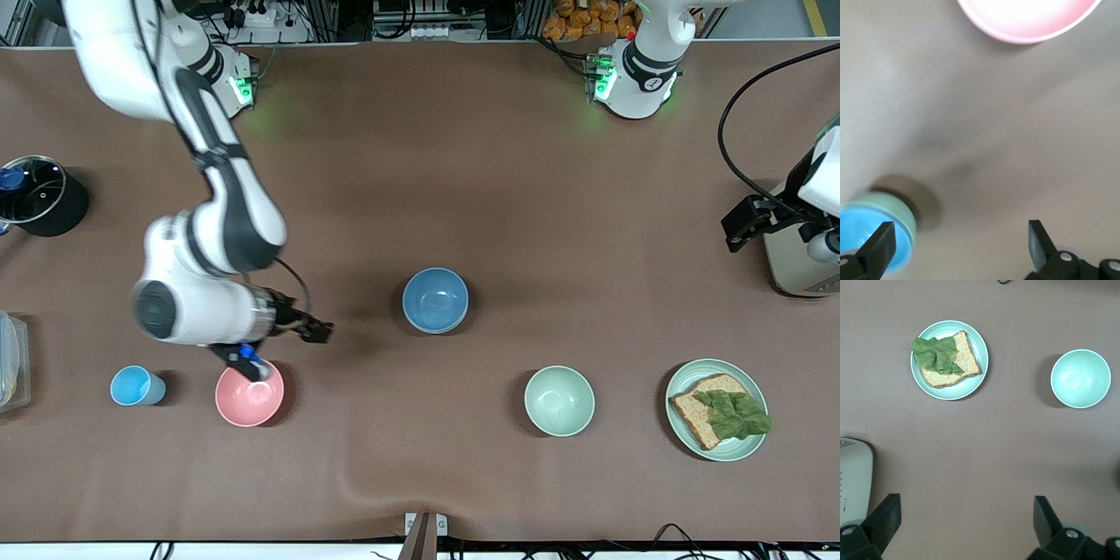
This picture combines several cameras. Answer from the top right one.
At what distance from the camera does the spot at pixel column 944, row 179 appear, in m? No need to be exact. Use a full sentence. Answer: Measured from the camera, the spot at pixel column 944, row 179 is 0.35 m away.
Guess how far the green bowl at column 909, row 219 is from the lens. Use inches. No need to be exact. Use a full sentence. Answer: The distance from the camera to the green bowl at column 909, row 219 is 13 in.
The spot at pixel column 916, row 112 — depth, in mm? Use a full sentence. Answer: The camera is separated from the spot at pixel column 916, row 112 by 306 mm.
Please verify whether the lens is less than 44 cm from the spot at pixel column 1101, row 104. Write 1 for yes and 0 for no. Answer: 1
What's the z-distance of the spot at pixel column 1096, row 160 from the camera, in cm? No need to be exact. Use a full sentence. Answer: In this image, the depth of the spot at pixel column 1096, row 160 is roughly 31 cm.
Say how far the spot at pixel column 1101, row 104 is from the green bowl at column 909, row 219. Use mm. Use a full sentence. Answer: Measured in 3D, the distance from the spot at pixel column 1101, row 104 to the green bowl at column 909, row 219 is 304 mm.
